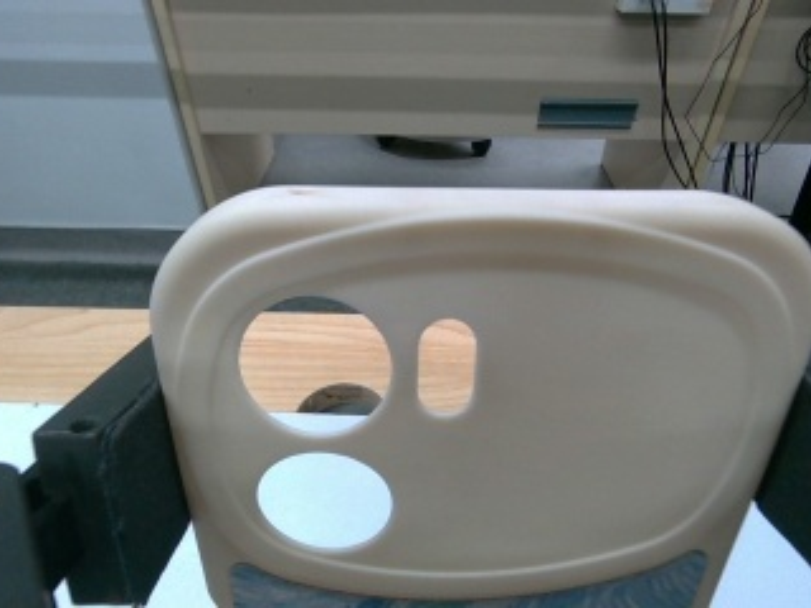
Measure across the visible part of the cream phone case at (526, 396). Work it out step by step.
True size ≈ 8.1 cm
Edge pixels: (166, 396), (791, 396)
Size in pixels = 791 - 166 = 625 px
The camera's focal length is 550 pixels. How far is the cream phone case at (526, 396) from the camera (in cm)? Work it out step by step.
Depth = focal length × true size / size in pixels = 550 × 8.1 / 625 = 7.1 cm
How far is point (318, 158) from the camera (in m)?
1.903
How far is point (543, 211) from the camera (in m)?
0.061
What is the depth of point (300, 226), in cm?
6.1
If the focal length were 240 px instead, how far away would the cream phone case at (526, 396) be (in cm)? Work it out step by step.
Depth = focal length × true size / size in pixels = 240 × 8.1 / 625 = 3.1 cm
